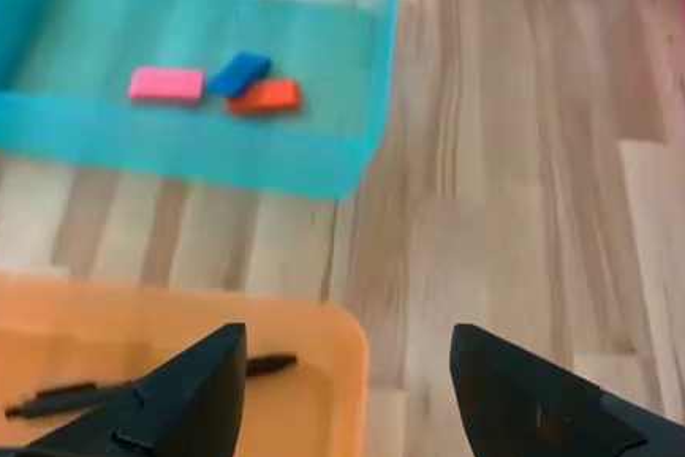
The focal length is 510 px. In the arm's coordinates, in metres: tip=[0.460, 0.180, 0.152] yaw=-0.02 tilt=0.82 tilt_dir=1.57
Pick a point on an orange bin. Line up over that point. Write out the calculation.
Orange bin: at (325, 430)
Going straight down, the gripper lands at: (343, 447)
Offset right in the picture ≈ -0.009 m
Offset up in the picture ≈ 0.008 m
Picture right, in the arm's axes = (cos(yaw), sin(yaw)) = (cos(-0.02), sin(-0.02)) = (1.000, -0.020)
Picture up, in the arm's axes = (-sin(yaw), cos(yaw)) = (0.020, 1.000)
Move = offset right * picture right + offset up * picture up = -0.009 * (1.000, -0.020) + 0.008 * (0.020, 1.000) = (-0.009, 0.008) m
Goal = tip + move = (0.460, 0.180) + (-0.009, 0.008) = (0.451, 0.188) m
Distance to move = sqrt((-0.009)^2 + 0.008^2) = 0.012 m
Lined up before moving (within 0.02 m)? 0.012 < 0.02, so yes
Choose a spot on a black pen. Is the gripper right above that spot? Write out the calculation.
Black pen: at (78, 399)
Going straight down, the gripper lands at: (343, 447)
Offset right in the picture ≈ -0.134 m
Offset up in the picture ≈ 0.023 m
Picture right, in the arm's axes = (cos(yaw), sin(yaw)) = (cos(-0.02), sin(-0.02)) = (1.000, -0.020)
Picture up, in the arm's axes = (-sin(yaw), cos(yaw)) = (0.020, 1.000)
Move = offset right * picture right + offset up * picture up = -0.134 * (1.000, -0.020) + 0.023 * (0.020, 1.000) = (-0.134, 0.026) m
Goal = tip + move = (0.460, 0.180) + (-0.134, 0.026) = (0.326, 0.206) m
Distance to move = sqrt((-0.134)^2 + 0.026^2) = 0.136 m
Lined up (within 0.02 m)? 0.136 >= 0.02, so no
